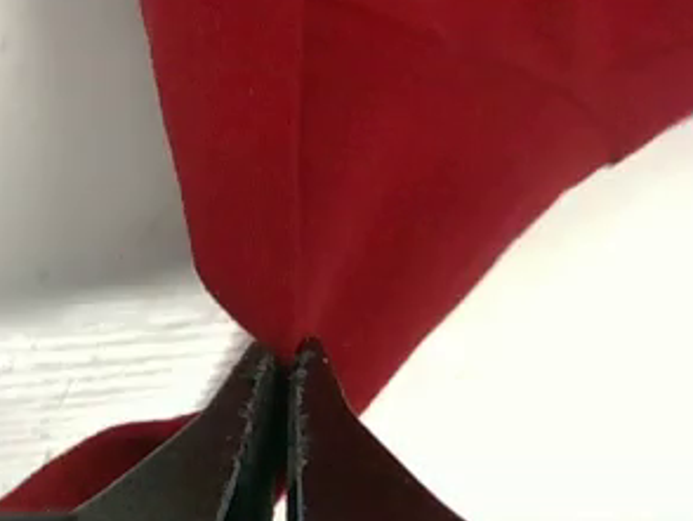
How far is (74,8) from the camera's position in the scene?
0.832 ft

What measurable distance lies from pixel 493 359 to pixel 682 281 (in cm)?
8.9

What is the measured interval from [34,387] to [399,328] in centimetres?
11.2

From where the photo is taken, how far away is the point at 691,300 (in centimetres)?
36.4

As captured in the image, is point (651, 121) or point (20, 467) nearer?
point (20, 467)

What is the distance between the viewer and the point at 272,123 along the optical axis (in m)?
0.234

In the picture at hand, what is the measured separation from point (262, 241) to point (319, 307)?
0.158 feet

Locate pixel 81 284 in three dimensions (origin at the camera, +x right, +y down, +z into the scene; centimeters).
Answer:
(-7.7, 0.7, 26.4)

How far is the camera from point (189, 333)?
280 mm

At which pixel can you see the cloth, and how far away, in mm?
(361,36), 267 mm

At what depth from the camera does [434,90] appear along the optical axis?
282mm

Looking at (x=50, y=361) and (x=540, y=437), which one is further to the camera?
(x=540, y=437)

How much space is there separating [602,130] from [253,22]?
0.139 m

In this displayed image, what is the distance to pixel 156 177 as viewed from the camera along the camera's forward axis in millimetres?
270

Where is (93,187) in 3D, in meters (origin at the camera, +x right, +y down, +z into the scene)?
(-0.073, -0.021, 0.262)

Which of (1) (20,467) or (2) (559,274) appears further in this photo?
(2) (559,274)

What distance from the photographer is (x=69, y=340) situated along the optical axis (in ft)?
0.871

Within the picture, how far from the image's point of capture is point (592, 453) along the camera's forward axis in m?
0.353
